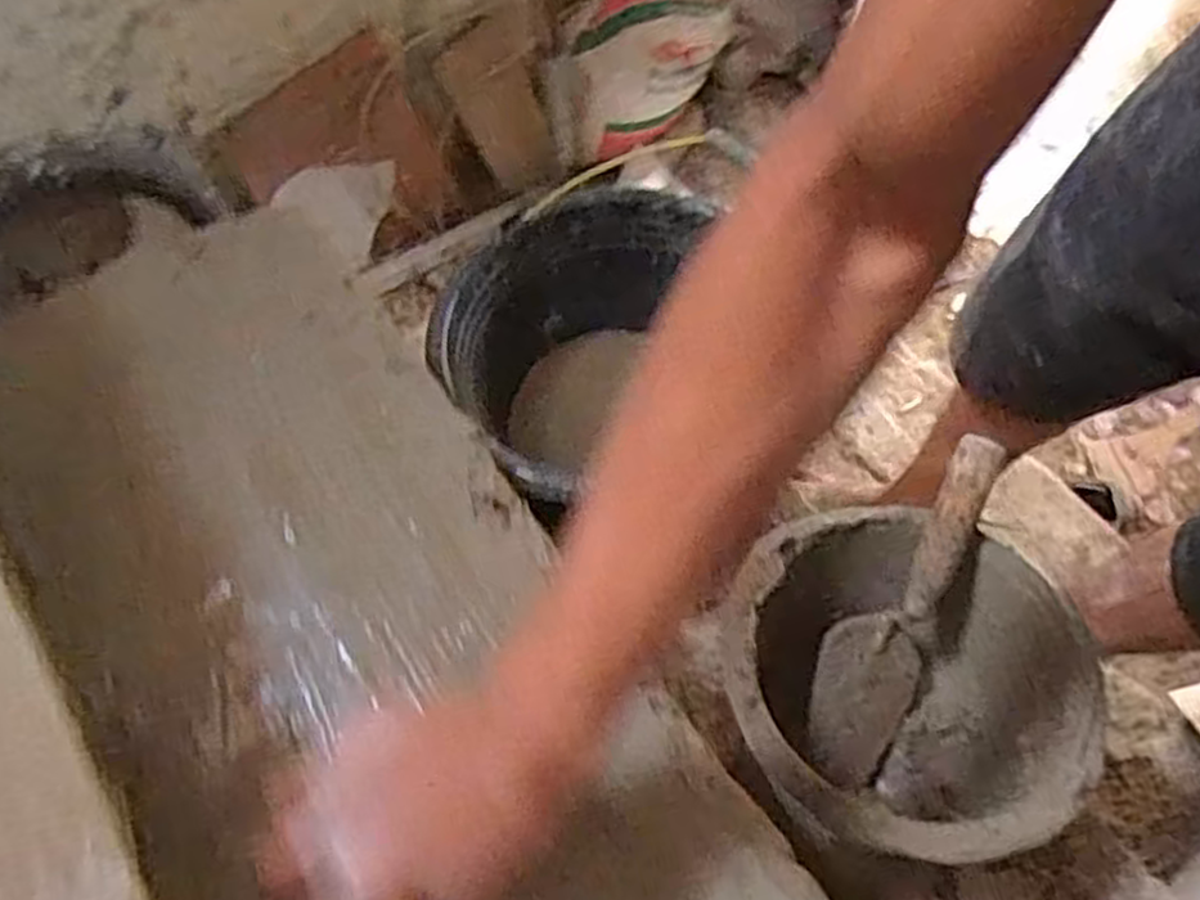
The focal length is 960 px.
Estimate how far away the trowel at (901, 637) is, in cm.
72.6
